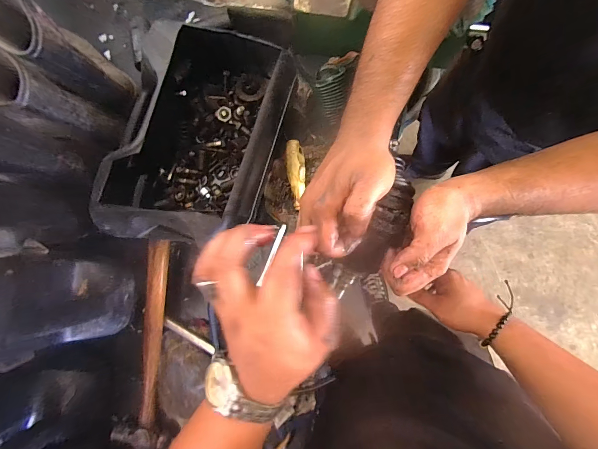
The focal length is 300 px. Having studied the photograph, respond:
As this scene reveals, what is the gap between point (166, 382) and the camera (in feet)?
1.625

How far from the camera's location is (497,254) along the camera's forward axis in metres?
1.263

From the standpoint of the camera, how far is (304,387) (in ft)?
1.504

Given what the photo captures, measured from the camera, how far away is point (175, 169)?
506 mm

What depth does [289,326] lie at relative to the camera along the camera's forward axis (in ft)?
0.685

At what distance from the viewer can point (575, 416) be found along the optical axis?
32.7 cm

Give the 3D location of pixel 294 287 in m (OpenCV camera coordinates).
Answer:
(-0.003, 0.043, 0.206)

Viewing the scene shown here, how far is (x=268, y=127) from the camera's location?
424 mm

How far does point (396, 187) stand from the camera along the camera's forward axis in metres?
0.304

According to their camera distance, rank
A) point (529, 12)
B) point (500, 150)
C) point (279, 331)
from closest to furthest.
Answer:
point (279, 331)
point (529, 12)
point (500, 150)

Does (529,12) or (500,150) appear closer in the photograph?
(529,12)

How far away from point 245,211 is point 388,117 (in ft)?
0.748

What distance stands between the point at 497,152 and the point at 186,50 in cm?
59.0

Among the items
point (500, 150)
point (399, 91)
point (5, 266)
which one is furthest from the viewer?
point (500, 150)

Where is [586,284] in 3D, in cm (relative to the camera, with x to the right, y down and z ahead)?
(115.4, 23.9, 120.3)

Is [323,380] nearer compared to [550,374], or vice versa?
[550,374]

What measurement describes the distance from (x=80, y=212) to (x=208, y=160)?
0.710 ft

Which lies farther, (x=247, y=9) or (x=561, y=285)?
(x=561, y=285)

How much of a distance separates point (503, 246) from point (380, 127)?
127.6cm

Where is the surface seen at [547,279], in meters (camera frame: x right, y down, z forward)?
(1.013, 0.222, 1.219)

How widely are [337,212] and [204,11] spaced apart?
0.506 metres

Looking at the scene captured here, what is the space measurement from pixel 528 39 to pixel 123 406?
0.846m

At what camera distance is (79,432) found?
0.465 metres
